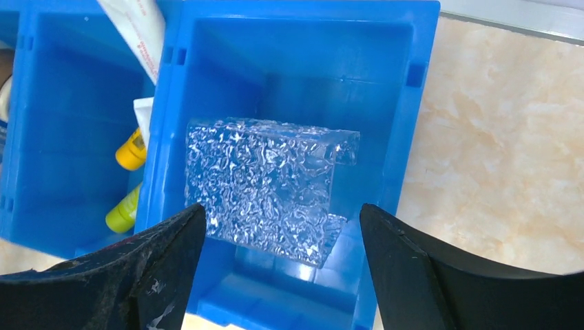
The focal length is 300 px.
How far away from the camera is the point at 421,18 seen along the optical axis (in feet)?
0.47

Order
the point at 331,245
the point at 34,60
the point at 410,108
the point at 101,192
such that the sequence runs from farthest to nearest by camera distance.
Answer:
the point at 101,192 > the point at 34,60 > the point at 331,245 > the point at 410,108

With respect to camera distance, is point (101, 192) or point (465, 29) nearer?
point (465, 29)

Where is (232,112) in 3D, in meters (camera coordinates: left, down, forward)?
(0.049, -0.045, 0.244)

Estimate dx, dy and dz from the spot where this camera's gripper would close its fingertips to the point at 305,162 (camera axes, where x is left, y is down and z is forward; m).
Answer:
(-0.011, -0.023, 0.022)

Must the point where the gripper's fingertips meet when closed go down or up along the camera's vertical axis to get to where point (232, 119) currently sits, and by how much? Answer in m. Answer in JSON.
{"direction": "up", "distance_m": 0.053}

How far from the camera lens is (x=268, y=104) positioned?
0.928 ft

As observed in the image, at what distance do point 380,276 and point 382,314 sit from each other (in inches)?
0.57

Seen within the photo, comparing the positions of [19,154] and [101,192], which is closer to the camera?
[19,154]

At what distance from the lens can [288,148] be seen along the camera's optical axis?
6.87 inches

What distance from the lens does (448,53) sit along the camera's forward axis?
238mm

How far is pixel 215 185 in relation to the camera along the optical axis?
0.19m

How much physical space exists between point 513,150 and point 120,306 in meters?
0.26

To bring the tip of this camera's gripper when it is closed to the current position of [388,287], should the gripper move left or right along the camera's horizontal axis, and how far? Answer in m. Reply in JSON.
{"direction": "right", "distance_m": 0.039}

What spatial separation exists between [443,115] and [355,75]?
78 mm

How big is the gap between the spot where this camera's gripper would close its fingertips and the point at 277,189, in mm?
31

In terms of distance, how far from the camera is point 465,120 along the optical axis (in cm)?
23.4

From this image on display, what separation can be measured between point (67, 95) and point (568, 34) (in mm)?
407

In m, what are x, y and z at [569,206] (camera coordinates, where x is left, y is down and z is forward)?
(-0.200, 0.029, 0.213)

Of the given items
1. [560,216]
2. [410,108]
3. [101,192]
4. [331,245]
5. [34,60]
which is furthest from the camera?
[101,192]

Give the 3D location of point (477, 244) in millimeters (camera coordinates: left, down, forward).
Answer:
(-146, 61, 232)

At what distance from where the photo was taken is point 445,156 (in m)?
0.24

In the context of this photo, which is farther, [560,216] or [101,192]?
[101,192]

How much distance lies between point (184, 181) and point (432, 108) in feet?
0.66

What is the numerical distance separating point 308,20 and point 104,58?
22.5 cm

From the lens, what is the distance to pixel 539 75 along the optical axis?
218 mm

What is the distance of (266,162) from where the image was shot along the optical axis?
0.18 m
